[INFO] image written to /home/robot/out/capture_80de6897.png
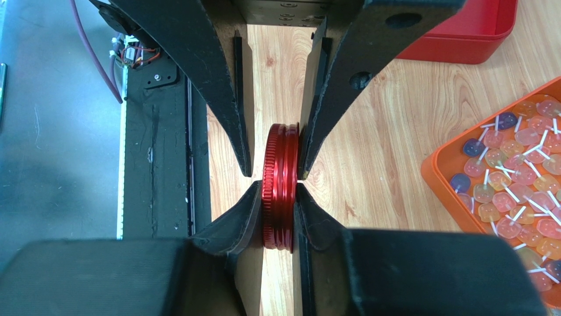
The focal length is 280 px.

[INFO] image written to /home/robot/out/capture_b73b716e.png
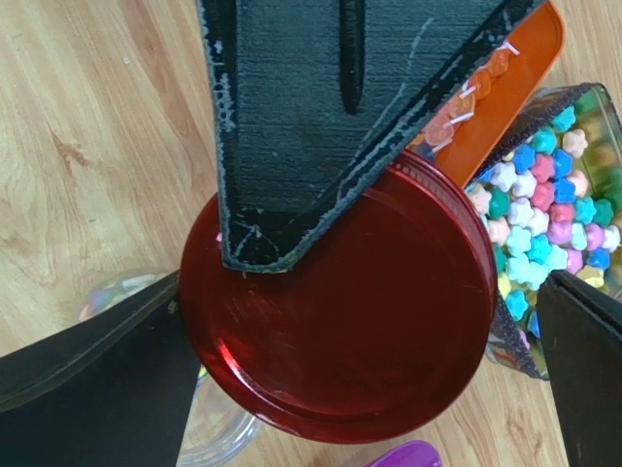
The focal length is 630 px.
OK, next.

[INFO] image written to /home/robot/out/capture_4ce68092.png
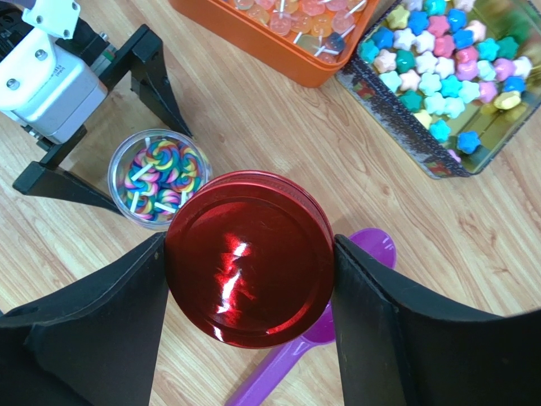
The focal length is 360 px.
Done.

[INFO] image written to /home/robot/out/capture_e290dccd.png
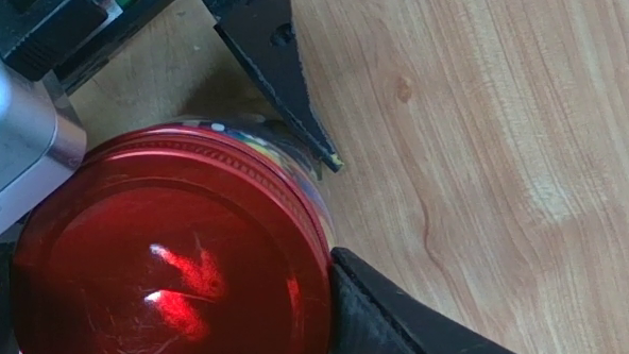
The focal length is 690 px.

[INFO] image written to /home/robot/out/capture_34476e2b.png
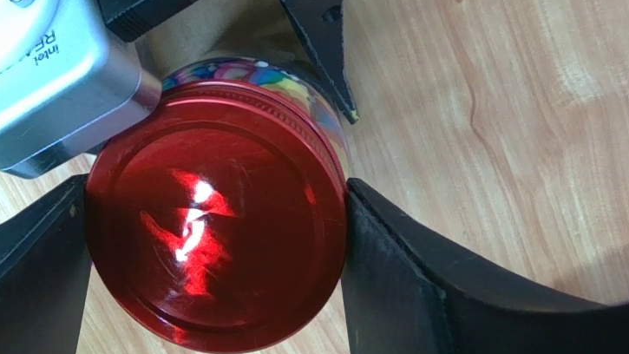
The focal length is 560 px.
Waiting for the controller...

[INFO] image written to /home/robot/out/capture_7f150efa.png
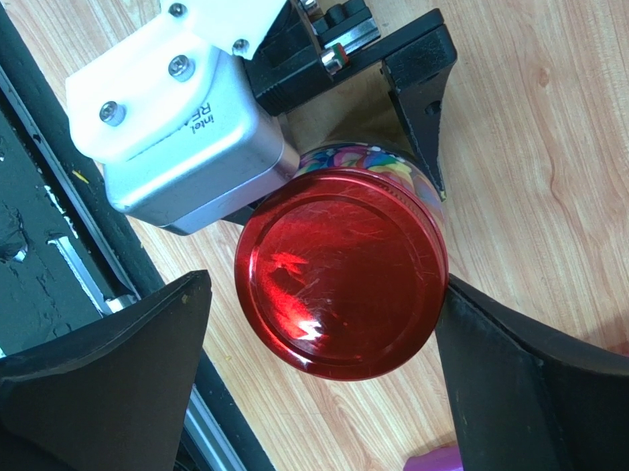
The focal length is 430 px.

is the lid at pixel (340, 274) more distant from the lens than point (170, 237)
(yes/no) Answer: no
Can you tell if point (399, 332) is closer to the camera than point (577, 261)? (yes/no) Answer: yes
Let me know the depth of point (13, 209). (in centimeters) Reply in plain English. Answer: Seen from the camera, point (13, 209) lies at a depth of 30 cm.
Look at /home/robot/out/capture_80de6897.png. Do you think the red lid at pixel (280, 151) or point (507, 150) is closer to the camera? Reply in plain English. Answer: Measured from the camera, the closer of the red lid at pixel (280, 151) and point (507, 150) is the red lid at pixel (280, 151).
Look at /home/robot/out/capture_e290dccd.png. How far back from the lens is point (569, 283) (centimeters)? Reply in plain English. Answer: In camera coordinates, point (569, 283) has a depth of 28 cm.
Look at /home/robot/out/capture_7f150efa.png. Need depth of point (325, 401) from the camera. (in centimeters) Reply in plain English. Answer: The picture puts point (325, 401) at a depth of 31 cm.
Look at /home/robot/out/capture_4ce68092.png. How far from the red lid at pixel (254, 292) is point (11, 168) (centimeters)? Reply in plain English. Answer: Straight-line distance, point (11, 168) to the red lid at pixel (254, 292): 31 cm.
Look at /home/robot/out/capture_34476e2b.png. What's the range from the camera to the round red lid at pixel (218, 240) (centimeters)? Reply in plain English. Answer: Looking through the camera, the round red lid at pixel (218, 240) is about 13 cm away.
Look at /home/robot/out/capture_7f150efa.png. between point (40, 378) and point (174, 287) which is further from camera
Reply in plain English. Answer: Of point (40, 378) and point (174, 287), the one farther from the camera is point (174, 287).
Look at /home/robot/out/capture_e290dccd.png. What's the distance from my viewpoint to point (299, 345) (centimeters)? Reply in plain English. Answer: Relative to the camera, point (299, 345) sits at a depth of 13 cm.
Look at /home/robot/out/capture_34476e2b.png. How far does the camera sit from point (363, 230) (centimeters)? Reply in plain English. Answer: The scene depth at point (363, 230) is 12 cm.
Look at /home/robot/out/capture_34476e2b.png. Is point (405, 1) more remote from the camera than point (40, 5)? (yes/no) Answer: yes
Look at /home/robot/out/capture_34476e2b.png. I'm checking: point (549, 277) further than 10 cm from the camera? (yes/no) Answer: yes
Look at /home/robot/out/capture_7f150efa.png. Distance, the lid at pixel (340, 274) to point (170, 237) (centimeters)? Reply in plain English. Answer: Straight-line distance, the lid at pixel (340, 274) to point (170, 237): 19 cm.
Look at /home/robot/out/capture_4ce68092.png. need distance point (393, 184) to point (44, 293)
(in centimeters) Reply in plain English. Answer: The vector from point (393, 184) to point (44, 293) has a length of 36 cm.
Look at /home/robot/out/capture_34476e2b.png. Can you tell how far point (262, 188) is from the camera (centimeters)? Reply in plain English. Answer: The picture puts point (262, 188) at a depth of 13 cm.
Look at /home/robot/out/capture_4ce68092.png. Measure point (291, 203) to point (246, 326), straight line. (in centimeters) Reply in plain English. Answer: Between point (291, 203) and point (246, 326), the distance is 5 cm.
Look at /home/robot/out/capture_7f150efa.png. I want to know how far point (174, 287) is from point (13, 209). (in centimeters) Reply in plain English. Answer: As the crow flies, point (174, 287) to point (13, 209) is 24 cm.
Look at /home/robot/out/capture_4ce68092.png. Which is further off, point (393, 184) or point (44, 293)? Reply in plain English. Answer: When point (393, 184) and point (44, 293) are compared by camera distance, the farther is point (393, 184).
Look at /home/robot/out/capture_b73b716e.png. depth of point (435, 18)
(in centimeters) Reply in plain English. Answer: Point (435, 18) has a depth from the camera of 9 cm.
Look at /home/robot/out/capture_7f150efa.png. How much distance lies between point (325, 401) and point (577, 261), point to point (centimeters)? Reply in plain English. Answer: In the real scene, point (325, 401) and point (577, 261) are separated by 19 cm, point to point.
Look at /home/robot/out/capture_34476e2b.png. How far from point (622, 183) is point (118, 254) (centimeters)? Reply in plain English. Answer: The distance separating point (118, 254) and point (622, 183) is roughly 24 cm.
